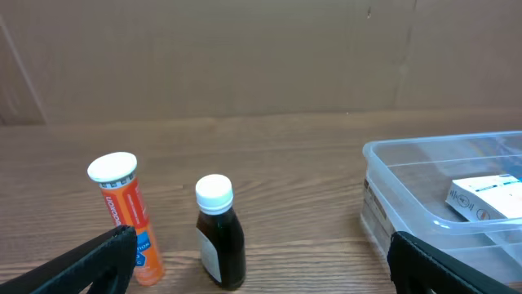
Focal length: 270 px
[INFO] the container at x=416, y=166 lateral side: Right.
[INFO] depth of the container at x=416, y=166: 0.317 m.
[INFO] the bottle at x=218, y=227 horizontal offset from tool tip: 0.036 m to the left.
